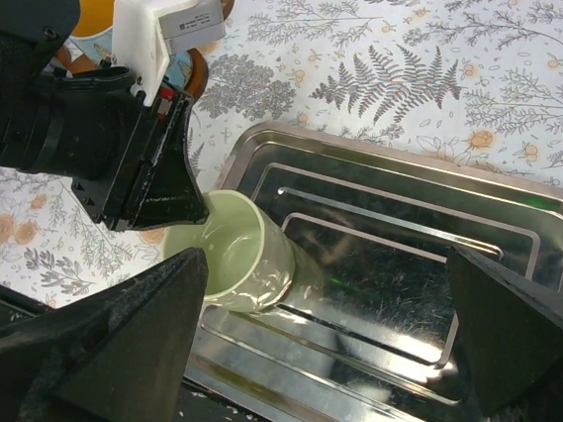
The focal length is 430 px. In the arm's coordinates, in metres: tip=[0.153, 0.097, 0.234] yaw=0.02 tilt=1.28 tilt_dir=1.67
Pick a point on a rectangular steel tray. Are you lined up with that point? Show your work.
Rectangular steel tray: at (334, 363)
Where the gripper would land if lowered straight down: (397, 329)
Offset right in the image ≈ -0.054 m
Offset up in the image ≈ -0.025 m
Image right, in the arm's axes = (cos(yaw), sin(yaw)) = (cos(0.02), sin(0.02)) = (1.000, 0.020)
Image up, in the arm's axes = (-sin(yaw), cos(yaw)) = (-0.020, 1.000)
Move = offset right · image right + offset up · image up = -0.054 · (1.000, 0.020) + (-0.025) · (-0.020, 1.000) = (-0.053, -0.026) m
Target = tip + move = (0.153, 0.097) + (-0.053, -0.026) = (0.100, 0.071) m
Distance to move = √((-0.053)² + (-0.026)²) = 0.059 m
Lined up (within 0.02 m)? 0.059 ≥ 0.02, so no
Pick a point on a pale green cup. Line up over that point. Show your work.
Pale green cup: at (246, 247)
Where the gripper would land if lowered straight down: (397, 329)
Offset right in the image ≈ -0.127 m
Offset up in the image ≈ 0.073 m
Image right, in the arm's axes = (cos(yaw), sin(yaw)) = (cos(0.02), sin(0.02)) = (1.000, 0.020)
Image up, in the arm's axes = (-sin(yaw), cos(yaw)) = (-0.020, 1.000)
Move = offset right · image right + offset up · image up = -0.127 · (1.000, 0.020) + 0.073 · (-0.020, 1.000) = (-0.128, 0.070) m
Target = tip + move = (0.153, 0.097) + (-0.128, 0.070) = (0.025, 0.167) m
Distance to move = √((-0.128)² + 0.070²) = 0.146 m
Lined up before moving (within 0.02 m)? 0.146 ≥ 0.02, so no
